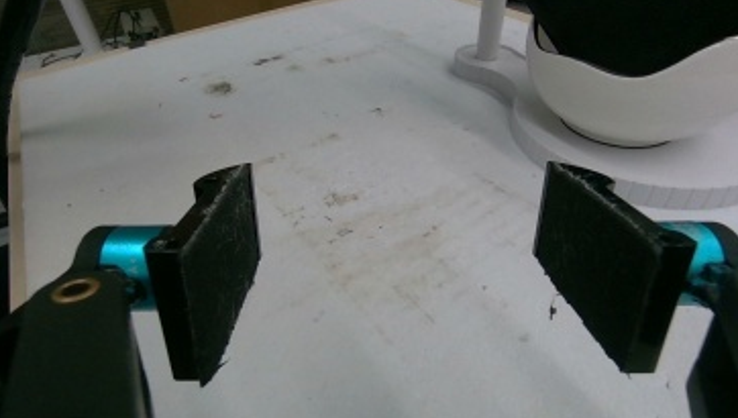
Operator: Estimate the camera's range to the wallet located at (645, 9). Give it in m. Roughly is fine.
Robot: About 0.24 m
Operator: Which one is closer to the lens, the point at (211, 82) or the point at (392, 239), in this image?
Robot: The point at (392, 239)
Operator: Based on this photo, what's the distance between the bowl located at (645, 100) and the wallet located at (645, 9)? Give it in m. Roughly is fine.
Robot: About 0.05 m
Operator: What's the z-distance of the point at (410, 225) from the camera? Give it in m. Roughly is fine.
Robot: About 0.26 m
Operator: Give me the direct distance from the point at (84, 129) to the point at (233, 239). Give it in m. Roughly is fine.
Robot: About 0.35 m
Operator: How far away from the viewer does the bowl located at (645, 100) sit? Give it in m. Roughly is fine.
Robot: About 0.24 m
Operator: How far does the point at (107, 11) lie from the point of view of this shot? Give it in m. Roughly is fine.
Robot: About 1.91 m
